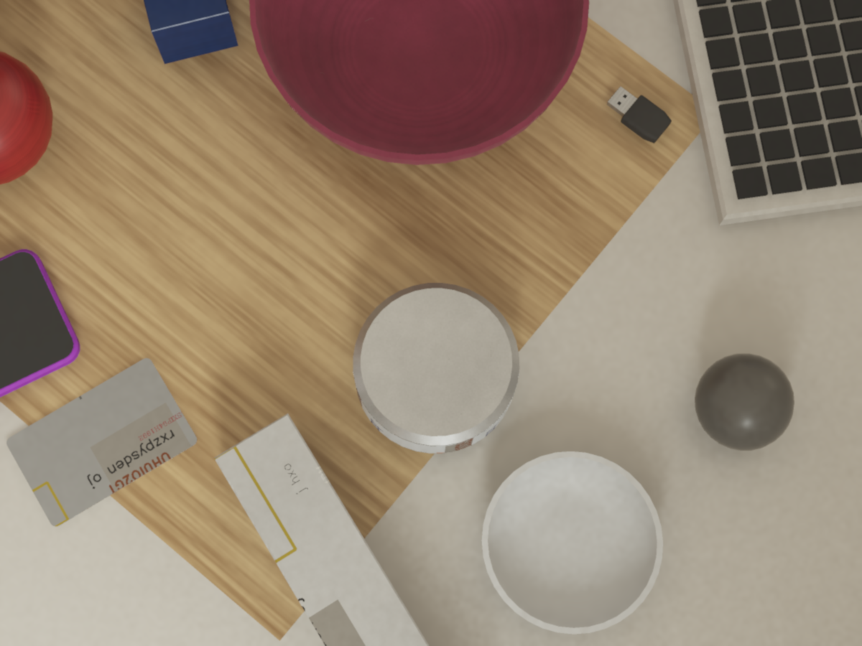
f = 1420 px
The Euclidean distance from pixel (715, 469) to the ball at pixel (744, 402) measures 0.056m.
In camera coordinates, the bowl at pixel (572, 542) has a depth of 0.731m.
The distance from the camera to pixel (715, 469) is 0.745m.
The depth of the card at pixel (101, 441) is 0.742m.
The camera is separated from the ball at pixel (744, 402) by 0.703m.
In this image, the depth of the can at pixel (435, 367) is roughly 0.719m.
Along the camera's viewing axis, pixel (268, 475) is 0.704m out.
